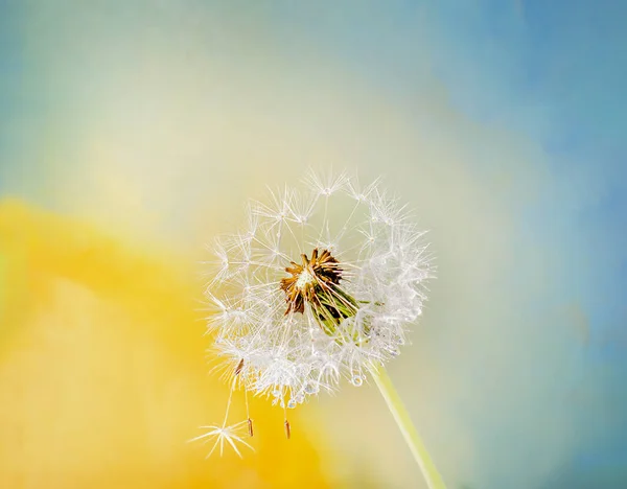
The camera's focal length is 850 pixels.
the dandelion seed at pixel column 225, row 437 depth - 171 millimeters
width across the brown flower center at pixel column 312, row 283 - 12 millimeters
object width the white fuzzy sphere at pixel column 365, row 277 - 45 millimeters
